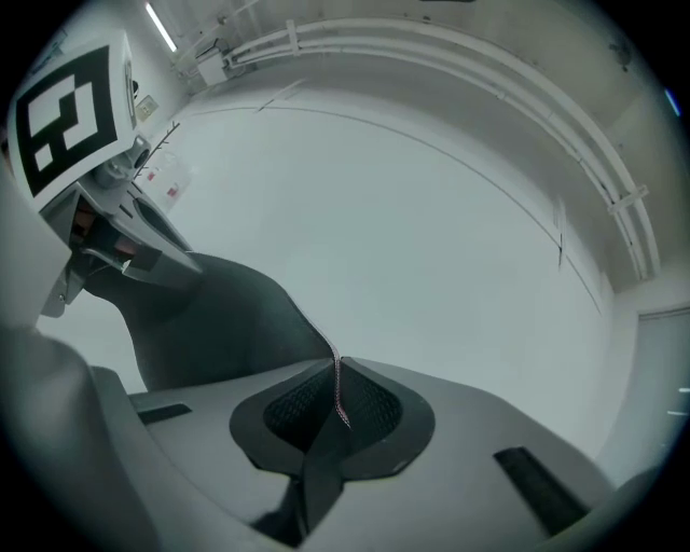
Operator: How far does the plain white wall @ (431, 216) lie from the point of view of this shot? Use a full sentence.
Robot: The scene depth at the plain white wall @ (431, 216) is 23.4 inches.
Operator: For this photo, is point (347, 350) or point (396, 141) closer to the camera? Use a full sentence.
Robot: Comparing how far point (347, 350) and point (396, 141) are from the camera, the nearer is point (347, 350).
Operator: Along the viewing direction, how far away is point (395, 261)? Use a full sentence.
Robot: In this image, the depth of point (395, 261) is roughly 22.4 inches.
